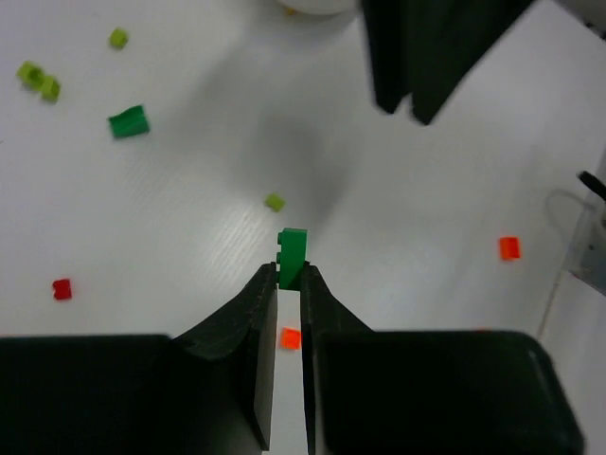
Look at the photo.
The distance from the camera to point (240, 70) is 36.9 centimetres.
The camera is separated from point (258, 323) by 8.7 centimetres.
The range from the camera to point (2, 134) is 30.9 centimetres.
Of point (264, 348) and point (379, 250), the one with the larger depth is point (379, 250).
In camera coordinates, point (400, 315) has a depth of 36.3 centimetres.
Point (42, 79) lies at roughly 31.5 centimetres from the camera.
